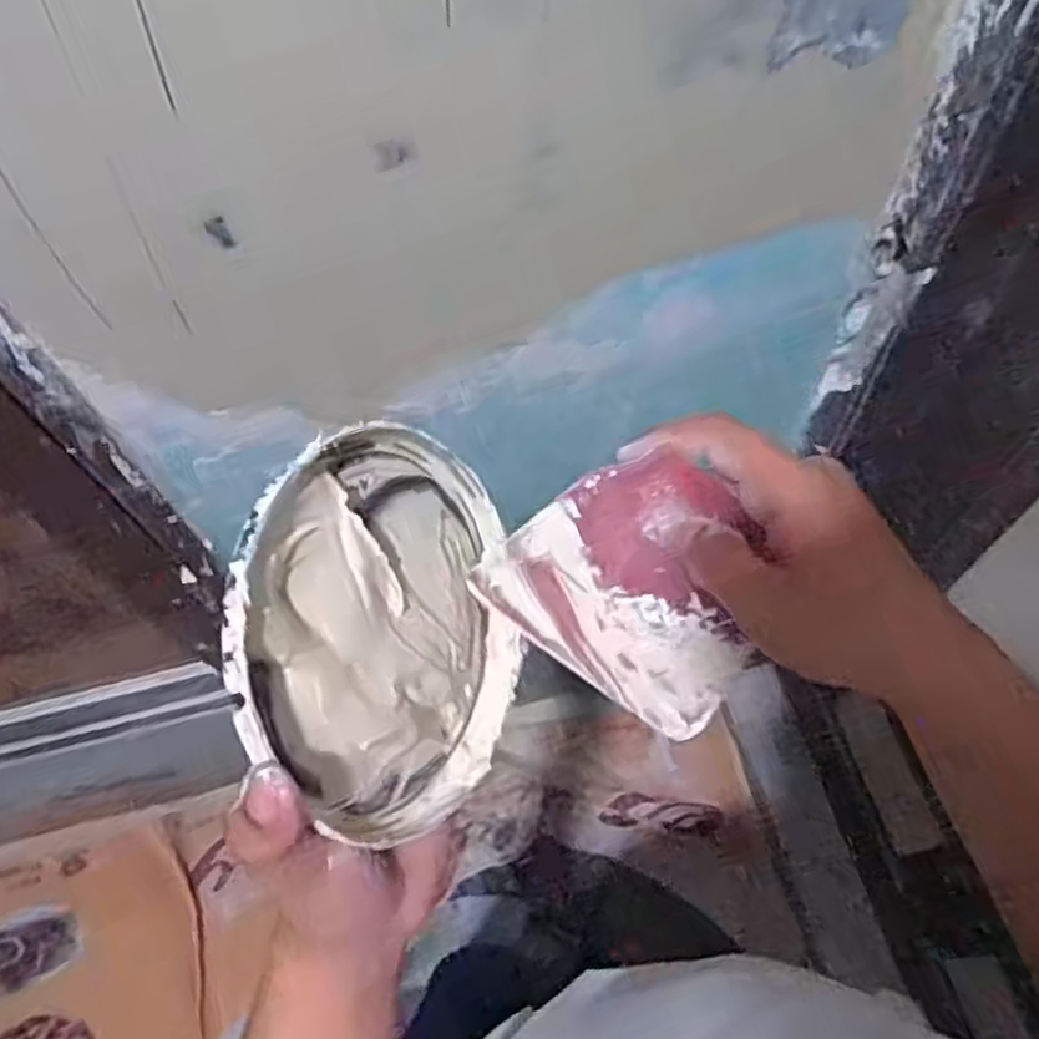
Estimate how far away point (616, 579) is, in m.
0.374
